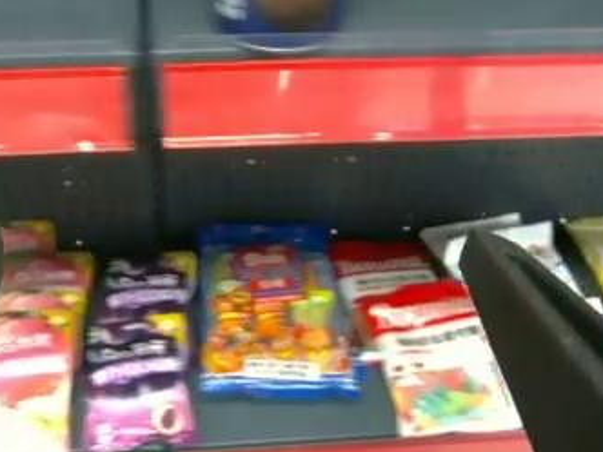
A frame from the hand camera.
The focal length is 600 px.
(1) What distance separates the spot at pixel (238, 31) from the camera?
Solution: 29.7 centimeters.
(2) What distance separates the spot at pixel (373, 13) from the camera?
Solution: 33.5 centimeters.
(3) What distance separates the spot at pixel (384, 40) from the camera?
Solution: 31.0 centimeters.
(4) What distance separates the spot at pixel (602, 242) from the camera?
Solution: 84.7 centimeters.
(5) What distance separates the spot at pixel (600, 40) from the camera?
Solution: 32.7 centimeters.
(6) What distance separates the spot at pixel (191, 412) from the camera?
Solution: 58.2 centimeters.
